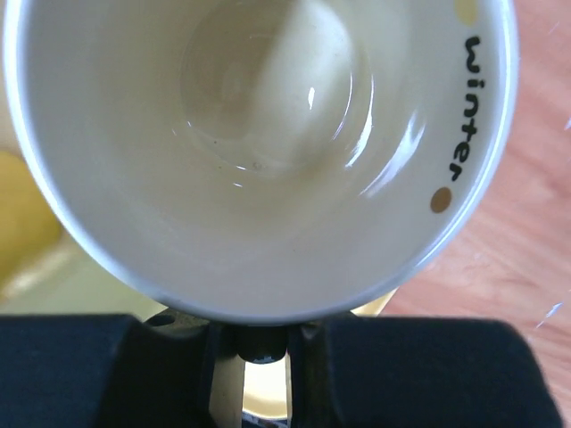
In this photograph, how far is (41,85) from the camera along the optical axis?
0.218 ft

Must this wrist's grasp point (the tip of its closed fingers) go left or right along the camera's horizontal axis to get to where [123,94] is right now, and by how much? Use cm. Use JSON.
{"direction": "left", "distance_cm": 3.8}

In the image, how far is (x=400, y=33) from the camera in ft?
0.33

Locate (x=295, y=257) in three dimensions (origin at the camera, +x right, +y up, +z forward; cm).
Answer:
(0.3, -1.2, 9.3)

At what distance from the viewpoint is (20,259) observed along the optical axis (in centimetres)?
19.4

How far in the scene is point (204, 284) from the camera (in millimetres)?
78

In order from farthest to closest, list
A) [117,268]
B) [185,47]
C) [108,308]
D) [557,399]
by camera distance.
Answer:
1. [557,399]
2. [108,308]
3. [185,47]
4. [117,268]

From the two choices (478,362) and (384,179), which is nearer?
(478,362)

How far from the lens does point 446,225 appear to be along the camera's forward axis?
7.2 centimetres

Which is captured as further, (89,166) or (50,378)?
(89,166)

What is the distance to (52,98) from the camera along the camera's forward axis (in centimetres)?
7.0

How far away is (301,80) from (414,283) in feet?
0.53

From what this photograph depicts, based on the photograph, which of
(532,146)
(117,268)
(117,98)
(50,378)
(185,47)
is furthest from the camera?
(532,146)

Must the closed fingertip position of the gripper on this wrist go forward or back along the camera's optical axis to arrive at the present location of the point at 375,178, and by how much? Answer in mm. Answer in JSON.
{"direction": "back", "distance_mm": 46}

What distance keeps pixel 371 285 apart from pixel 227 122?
0.11m

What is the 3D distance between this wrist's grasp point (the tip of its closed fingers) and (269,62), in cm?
8.4

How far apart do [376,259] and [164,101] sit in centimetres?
9.3

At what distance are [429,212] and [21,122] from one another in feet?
0.28

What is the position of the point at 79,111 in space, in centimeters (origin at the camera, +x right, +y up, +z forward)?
(-4.6, 2.3, 7.8)

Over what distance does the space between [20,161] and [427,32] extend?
22.9cm

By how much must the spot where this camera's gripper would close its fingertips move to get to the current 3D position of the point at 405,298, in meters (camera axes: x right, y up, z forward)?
(0.093, -0.042, 0.096)

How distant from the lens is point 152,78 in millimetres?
113

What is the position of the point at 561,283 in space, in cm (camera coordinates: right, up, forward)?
(19.4, -5.0, 23.9)

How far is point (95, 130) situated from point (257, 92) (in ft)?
0.28

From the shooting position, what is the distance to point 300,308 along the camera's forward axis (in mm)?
75

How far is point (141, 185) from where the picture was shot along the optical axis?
0.09 metres
